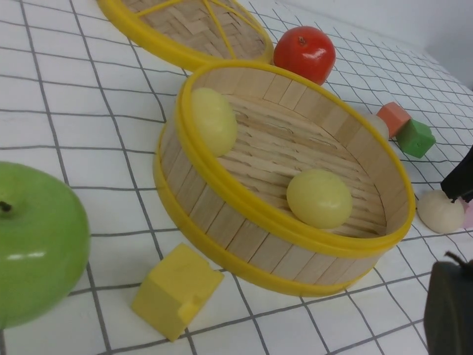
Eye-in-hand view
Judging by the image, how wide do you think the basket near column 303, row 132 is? 184 millimetres
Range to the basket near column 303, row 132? 453 millimetres
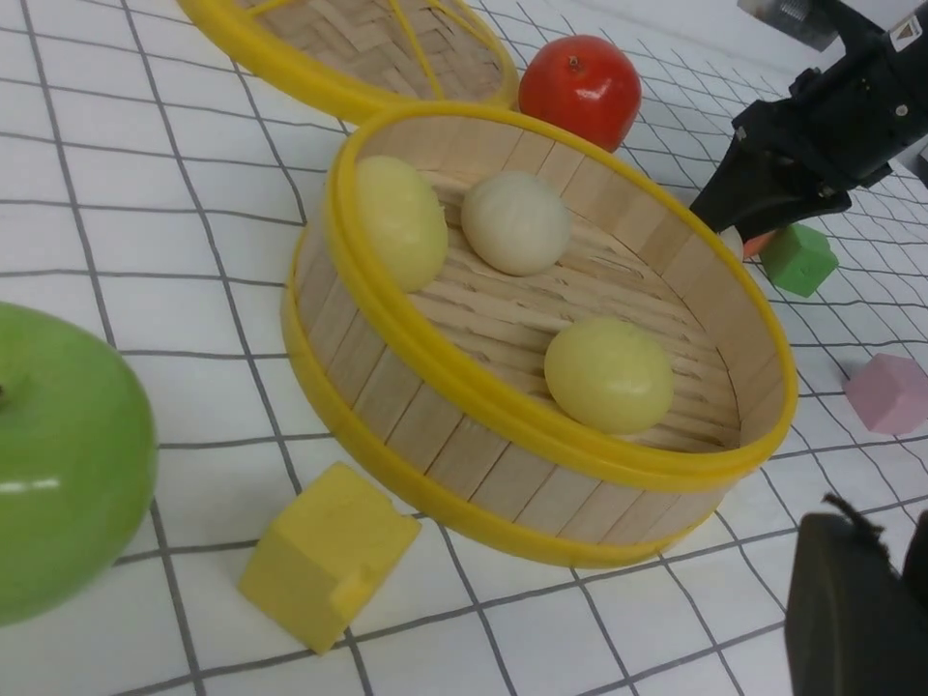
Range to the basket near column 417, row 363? 287 millimetres
